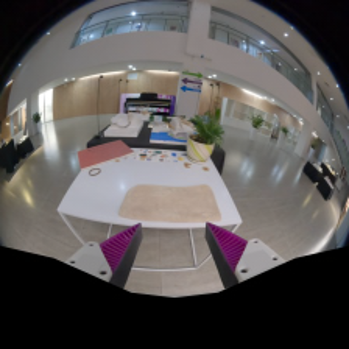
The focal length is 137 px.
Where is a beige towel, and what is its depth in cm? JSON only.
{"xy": [172, 201], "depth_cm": 55.5}
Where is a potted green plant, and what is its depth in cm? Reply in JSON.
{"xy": [203, 136], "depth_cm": 77.4}
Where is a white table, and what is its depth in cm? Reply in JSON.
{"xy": [94, 199], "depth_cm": 50.5}
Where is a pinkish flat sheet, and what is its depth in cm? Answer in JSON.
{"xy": [106, 153], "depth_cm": 81.9}
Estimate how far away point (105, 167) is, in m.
0.706
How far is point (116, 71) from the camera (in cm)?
387.7
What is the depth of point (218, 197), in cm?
63.4
